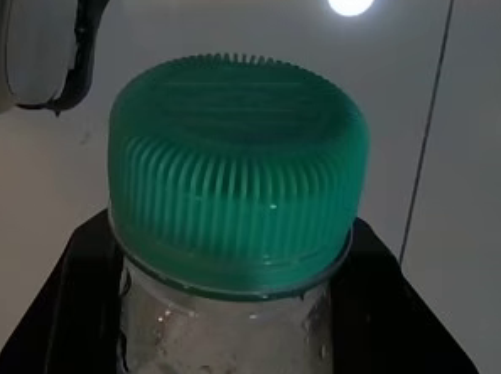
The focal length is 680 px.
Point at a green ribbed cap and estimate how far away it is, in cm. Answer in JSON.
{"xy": [235, 159], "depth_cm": 6.7}
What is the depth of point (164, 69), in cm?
8.3
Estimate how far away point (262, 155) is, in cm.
6.8
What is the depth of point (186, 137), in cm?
6.9
